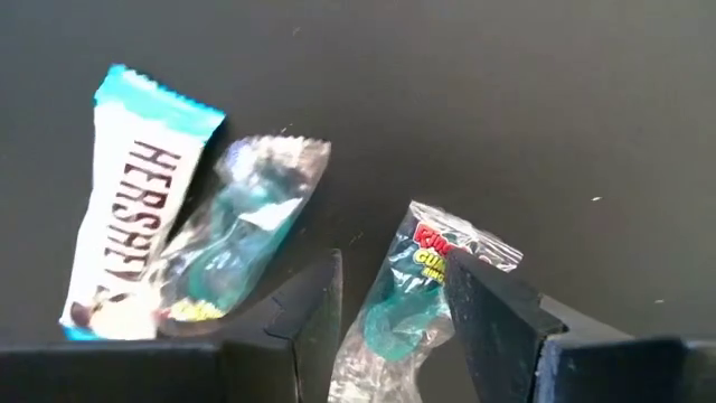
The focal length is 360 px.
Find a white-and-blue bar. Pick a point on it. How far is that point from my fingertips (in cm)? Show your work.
Where the fingertips would meet: at (400, 263), depth ~ 10.9 cm
White-and-blue bar: at (135, 246), depth ~ 10.8 cm
Ahead = object depth - fingertip depth = 10.8 - 10.9 = -0.1 cm
Right of the fingertips ~ -8.0 cm
Down from the fingertips ~ -0.5 cm
Straight-line distance = sqrt(ahead**2 + right**2 + down**2) = sqrt((-0.1)**2 + (-8.0)**2 + (-0.5)**2) = 8.0 cm
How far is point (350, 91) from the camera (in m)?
0.106
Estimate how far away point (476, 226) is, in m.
0.115
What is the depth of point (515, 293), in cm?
7.4
